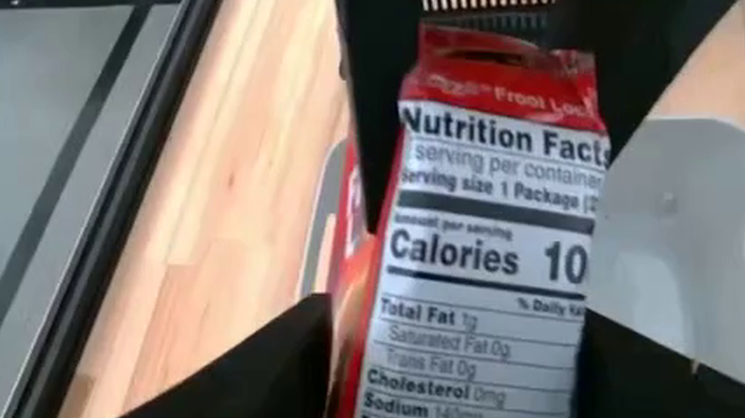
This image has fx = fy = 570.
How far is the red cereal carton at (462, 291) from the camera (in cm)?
8.0
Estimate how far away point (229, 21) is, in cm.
46.1
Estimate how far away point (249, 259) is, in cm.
35.8
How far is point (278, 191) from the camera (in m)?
0.38
